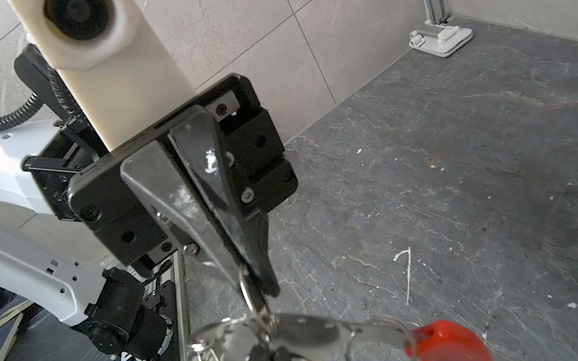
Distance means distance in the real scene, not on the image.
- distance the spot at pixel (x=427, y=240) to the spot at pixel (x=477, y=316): 9.7 cm.
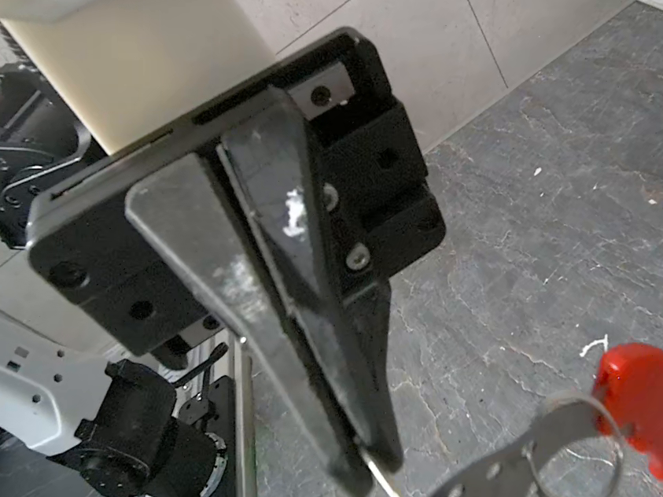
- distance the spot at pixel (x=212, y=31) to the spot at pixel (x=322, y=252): 6.4 cm.
